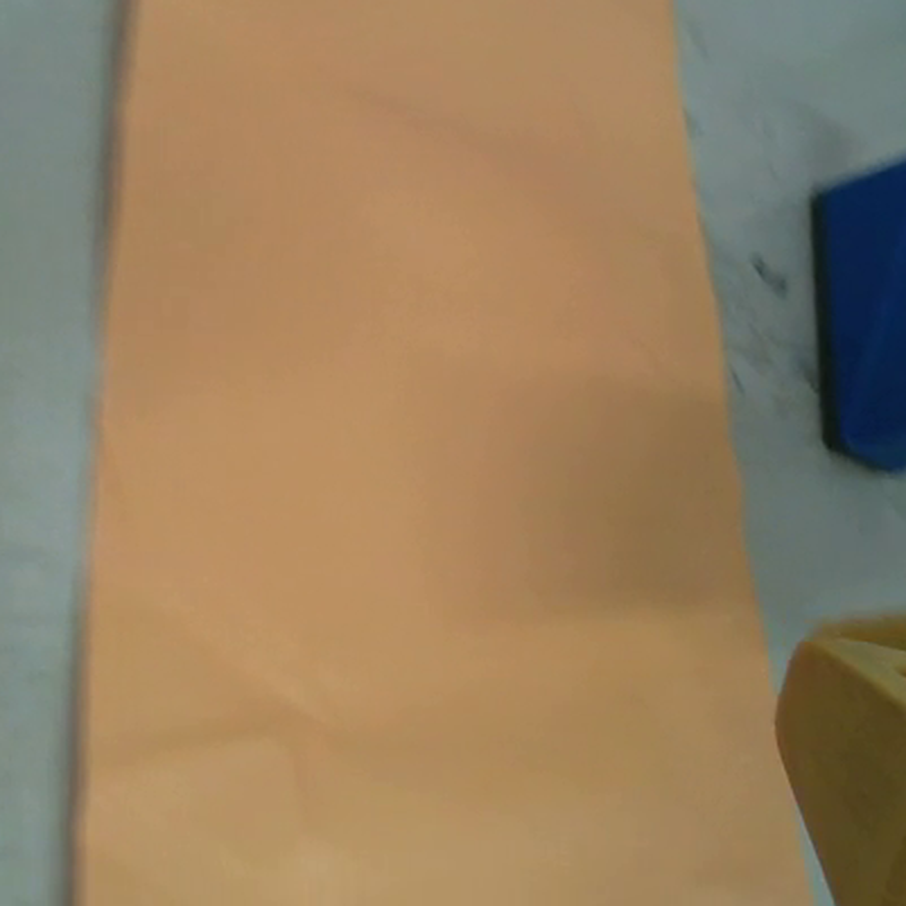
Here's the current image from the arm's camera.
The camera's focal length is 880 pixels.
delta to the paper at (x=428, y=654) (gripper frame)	right 3.1 centimetres / down 13.3 centimetres / forward 14.2 centimetres
